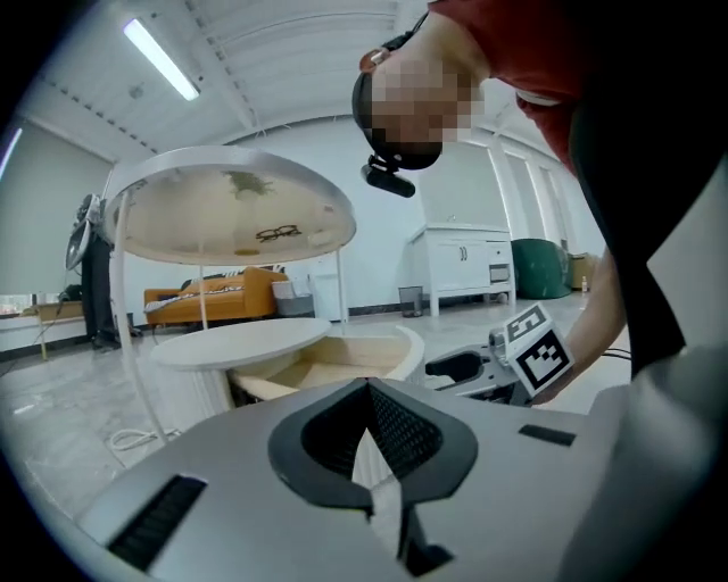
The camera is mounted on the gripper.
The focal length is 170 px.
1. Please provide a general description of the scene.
The photograph shows a bright indoor room with white walls and a pale floor, seen past a grey gripper in the foreground. A person in a red top leans in from the upper right, near a round white table with an open drawer. An orange sofa and white furniture stand in the background.
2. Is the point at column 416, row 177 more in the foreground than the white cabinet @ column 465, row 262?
No
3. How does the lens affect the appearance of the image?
The wide-angle lens bends straight lines noticeably and leaves dark, curved borders at the corners.
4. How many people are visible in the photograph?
One person is visible in the photograph.
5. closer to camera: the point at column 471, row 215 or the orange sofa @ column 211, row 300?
The orange sofa @ column 211, row 300
